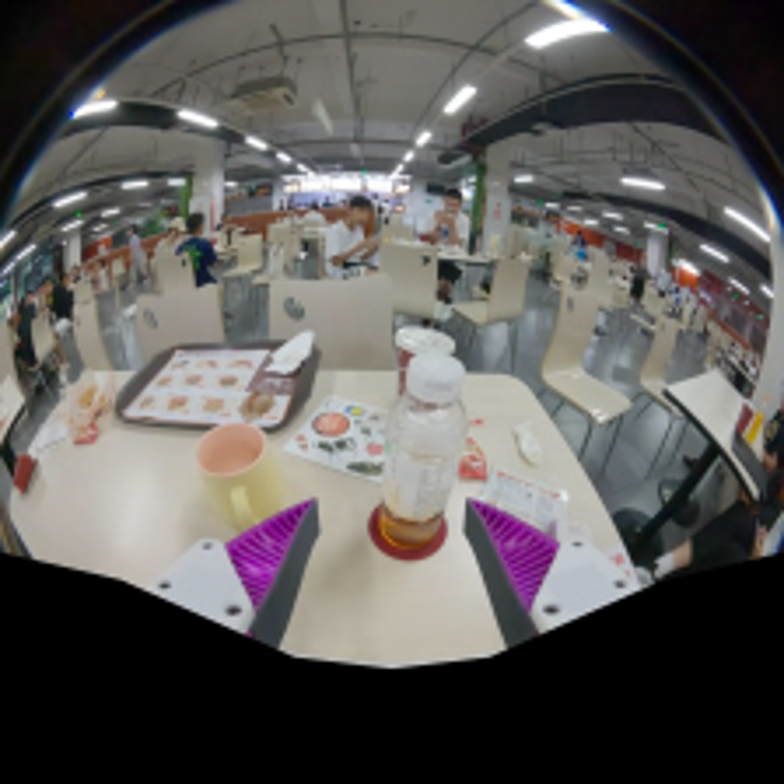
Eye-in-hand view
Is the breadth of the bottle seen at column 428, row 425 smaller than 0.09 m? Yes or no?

Yes

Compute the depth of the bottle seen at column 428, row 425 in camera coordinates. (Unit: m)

0.215 m

